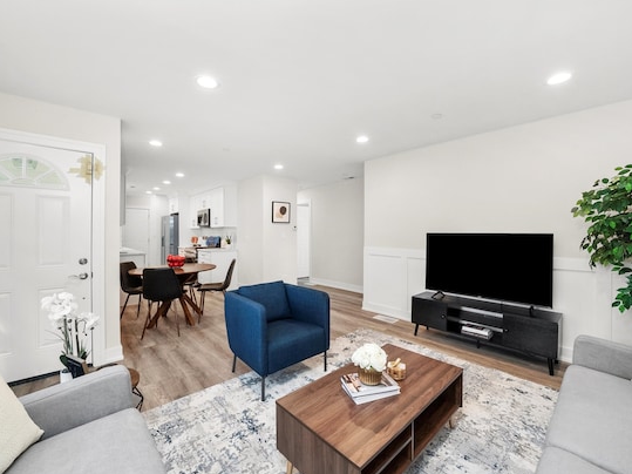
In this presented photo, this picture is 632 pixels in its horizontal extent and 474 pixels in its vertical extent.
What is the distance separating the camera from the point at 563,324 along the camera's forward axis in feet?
9.34

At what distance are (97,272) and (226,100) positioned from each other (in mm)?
2107

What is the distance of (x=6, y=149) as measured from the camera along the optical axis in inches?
94.9

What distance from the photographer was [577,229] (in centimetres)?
278

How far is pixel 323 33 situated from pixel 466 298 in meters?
3.24

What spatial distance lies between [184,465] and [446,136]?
4.00 m

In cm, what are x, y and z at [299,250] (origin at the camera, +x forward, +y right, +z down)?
(745, -44, 37)

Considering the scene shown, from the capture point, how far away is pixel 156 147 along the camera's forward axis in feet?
13.0

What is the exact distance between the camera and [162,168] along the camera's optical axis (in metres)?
5.22

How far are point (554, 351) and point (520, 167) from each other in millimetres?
1923

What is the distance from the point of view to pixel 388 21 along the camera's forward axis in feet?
5.44

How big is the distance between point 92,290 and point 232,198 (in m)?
4.03

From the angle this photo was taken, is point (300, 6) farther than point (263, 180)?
No

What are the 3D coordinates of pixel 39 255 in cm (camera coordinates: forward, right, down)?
(252, -250, 17)

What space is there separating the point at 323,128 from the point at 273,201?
2.68 m

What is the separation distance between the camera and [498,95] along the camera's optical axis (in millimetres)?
2495

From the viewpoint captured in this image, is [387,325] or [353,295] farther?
[353,295]

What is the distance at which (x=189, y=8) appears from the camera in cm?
156

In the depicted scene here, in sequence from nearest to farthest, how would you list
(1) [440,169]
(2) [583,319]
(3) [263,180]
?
(2) [583,319], (1) [440,169], (3) [263,180]

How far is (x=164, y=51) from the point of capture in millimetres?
1911

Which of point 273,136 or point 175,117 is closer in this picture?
point 175,117

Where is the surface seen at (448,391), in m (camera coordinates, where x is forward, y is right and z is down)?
(1.92, 0.92, 1.08)

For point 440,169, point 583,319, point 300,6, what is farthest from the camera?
point 440,169
